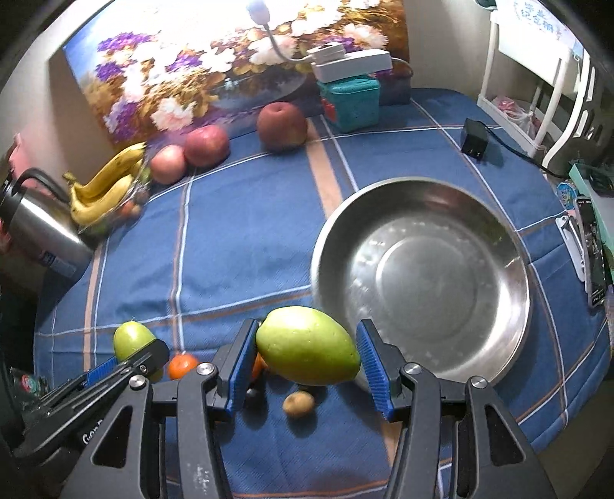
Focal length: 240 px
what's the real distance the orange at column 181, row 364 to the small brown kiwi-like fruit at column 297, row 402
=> roughly 11.9 cm
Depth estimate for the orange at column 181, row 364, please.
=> Its depth is about 19.4 cm.
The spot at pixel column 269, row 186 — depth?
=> Approximately 29.9 cm.
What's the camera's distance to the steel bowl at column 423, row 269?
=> Around 22.3 cm.
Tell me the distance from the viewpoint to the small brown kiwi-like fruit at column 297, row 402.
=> 17.1 cm.
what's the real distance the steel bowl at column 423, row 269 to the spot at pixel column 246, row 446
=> Roughly 25.5 cm.
